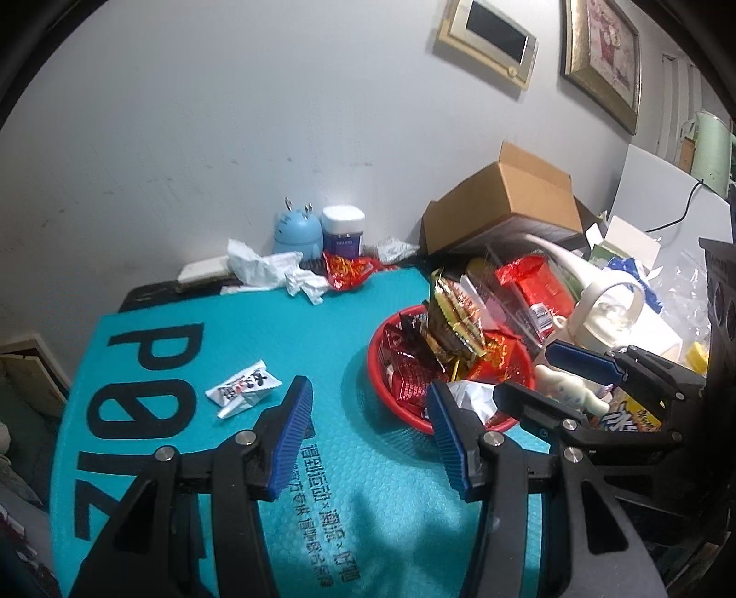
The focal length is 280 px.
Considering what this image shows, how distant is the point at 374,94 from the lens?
375mm

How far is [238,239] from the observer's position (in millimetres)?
463

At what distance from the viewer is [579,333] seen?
22.3cm

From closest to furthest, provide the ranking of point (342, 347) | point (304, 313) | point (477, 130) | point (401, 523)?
point (401, 523) → point (342, 347) → point (304, 313) → point (477, 130)

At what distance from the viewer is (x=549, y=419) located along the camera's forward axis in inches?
3.99

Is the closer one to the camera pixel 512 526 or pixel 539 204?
pixel 512 526

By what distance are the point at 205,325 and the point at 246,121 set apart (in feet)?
1.060

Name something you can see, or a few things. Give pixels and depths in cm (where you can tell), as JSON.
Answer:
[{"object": "white snack packet", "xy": [243, 389], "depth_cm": 25.6}, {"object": "red packet", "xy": [345, 272], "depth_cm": 43.0}, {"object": "jar", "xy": [344, 230], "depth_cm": 45.7}, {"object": "cardboard box", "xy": [511, 198], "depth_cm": 34.1}, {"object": "red mesh basket", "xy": [391, 405]}, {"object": "teal mat", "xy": [331, 331], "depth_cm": 37.4}]

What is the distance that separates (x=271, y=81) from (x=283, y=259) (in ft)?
0.979

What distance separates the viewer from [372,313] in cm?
40.9

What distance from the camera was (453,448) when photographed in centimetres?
7.8

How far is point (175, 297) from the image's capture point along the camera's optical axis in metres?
0.401

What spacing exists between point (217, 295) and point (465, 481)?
0.443 meters

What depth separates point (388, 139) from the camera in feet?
1.430

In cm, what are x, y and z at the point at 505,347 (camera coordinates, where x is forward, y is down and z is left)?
(26.2, 3.7, -14.2)

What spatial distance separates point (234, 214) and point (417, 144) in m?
0.354

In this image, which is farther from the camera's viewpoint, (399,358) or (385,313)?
(385,313)

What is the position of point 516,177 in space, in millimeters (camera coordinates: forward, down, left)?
(352, -203, -229)
